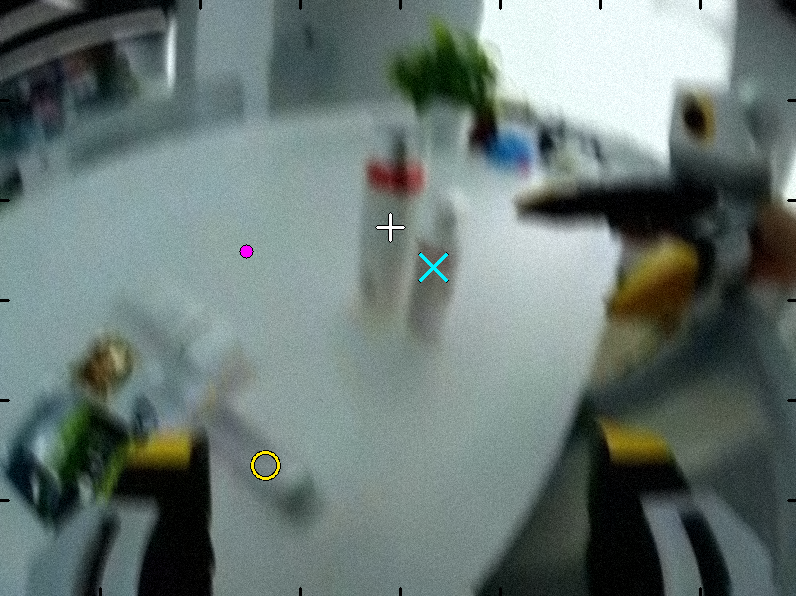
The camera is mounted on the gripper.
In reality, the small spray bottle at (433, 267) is 3.0 centimeters wide.
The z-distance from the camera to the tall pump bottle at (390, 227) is 24.7 centimeters.
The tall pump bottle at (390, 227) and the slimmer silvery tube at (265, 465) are 18.2 centimeters apart.
